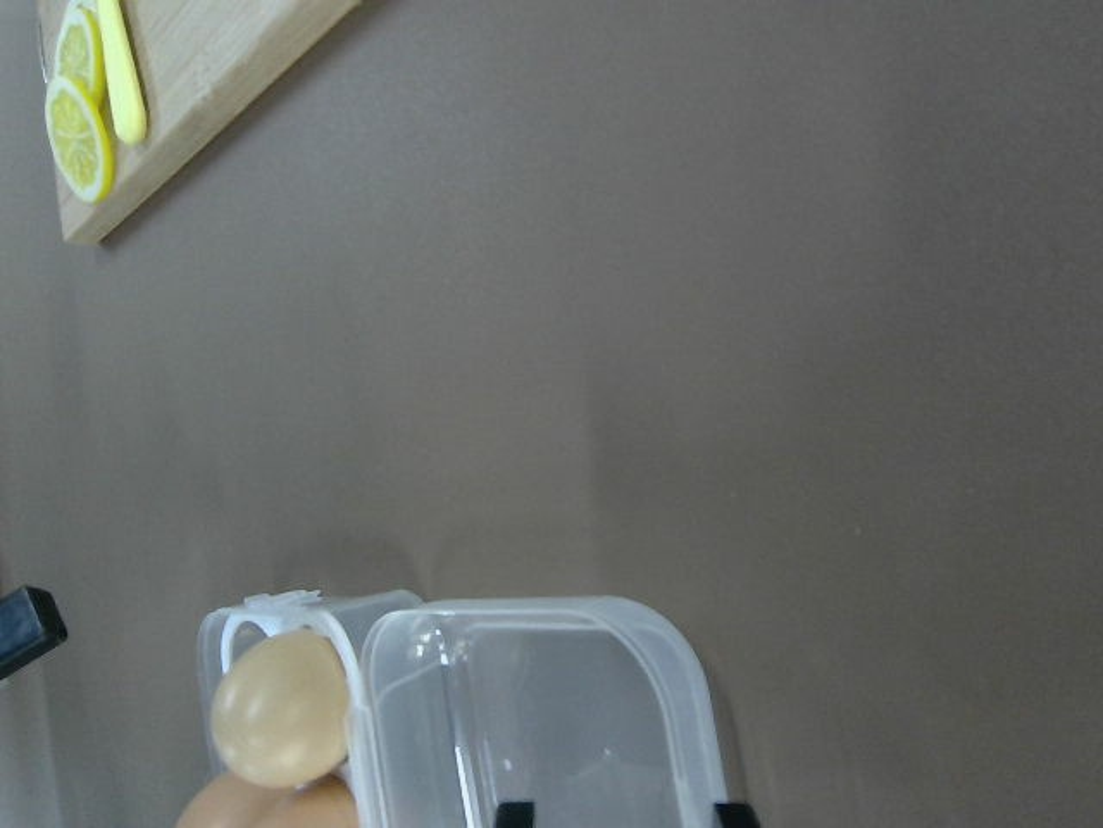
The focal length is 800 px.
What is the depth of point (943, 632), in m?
0.15
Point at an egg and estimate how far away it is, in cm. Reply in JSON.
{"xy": [281, 699], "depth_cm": 22.1}
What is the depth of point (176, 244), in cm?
37.1
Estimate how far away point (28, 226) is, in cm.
53.4
